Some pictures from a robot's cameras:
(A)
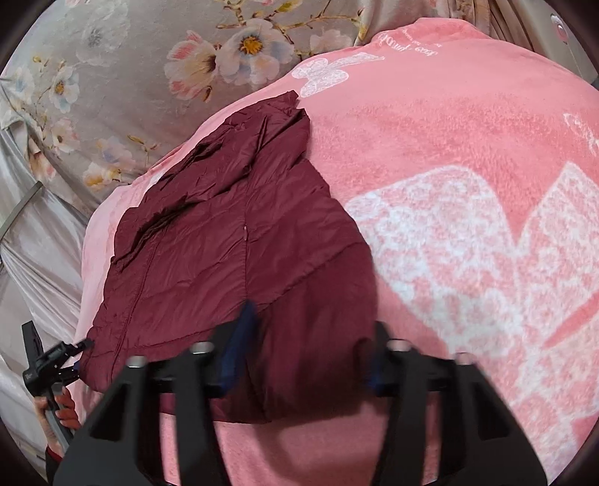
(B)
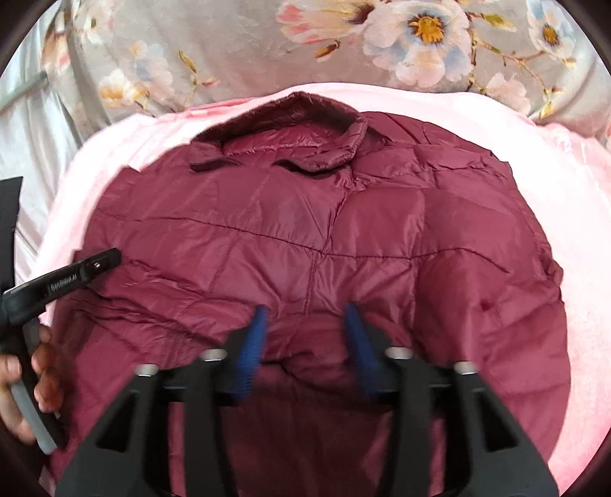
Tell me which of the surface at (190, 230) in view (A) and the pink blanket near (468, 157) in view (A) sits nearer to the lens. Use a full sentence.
Looking at the surface at (190, 230) in view (A) and the pink blanket near (468, 157) in view (A), the camera sits closer to the pink blanket near (468, 157) in view (A).

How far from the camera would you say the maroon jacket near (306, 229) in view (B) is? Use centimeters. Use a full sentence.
The distance from the camera to the maroon jacket near (306, 229) in view (B) is 15.7 centimeters.

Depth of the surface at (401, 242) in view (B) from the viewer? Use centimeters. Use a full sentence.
The distance from the camera to the surface at (401, 242) in view (B) comes out to 14.0 centimeters.

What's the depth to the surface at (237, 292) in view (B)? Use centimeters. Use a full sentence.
The distance from the camera to the surface at (237, 292) in view (B) comes out to 14.2 centimeters.

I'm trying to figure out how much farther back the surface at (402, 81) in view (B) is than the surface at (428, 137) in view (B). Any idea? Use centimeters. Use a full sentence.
The difference in camera distance, the surface at (402, 81) in view (B) minus the surface at (428, 137) in view (B), is 14.1 centimeters.

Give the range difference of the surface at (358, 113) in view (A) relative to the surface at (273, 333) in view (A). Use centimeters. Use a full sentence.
Along the depth axis, the surface at (358, 113) in view (A) lies beyond the surface at (273, 333) in view (A) by 13.3 centimeters.

